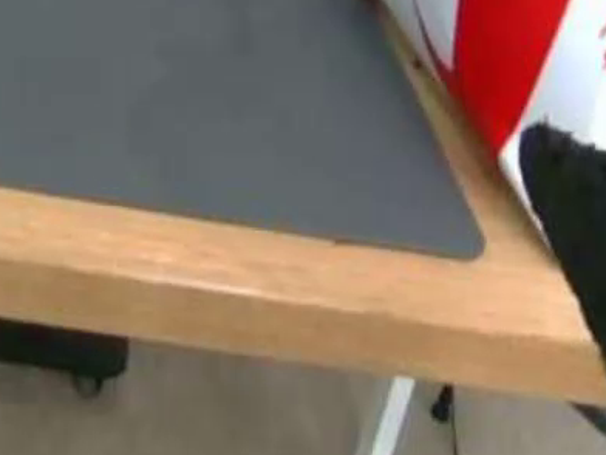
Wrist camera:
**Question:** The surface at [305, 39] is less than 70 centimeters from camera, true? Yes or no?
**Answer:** Yes

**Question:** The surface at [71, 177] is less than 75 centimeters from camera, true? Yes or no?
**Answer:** Yes

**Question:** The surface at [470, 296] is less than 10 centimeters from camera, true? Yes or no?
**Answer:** No

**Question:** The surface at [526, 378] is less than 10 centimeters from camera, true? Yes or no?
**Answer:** No

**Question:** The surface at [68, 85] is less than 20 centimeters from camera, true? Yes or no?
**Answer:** No

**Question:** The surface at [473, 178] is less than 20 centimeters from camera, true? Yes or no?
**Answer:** No

